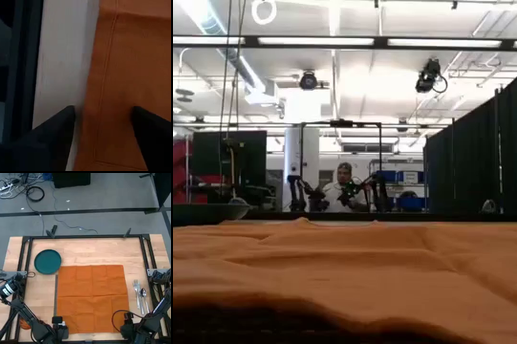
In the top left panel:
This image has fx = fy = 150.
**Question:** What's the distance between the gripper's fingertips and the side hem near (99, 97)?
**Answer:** 13 mm

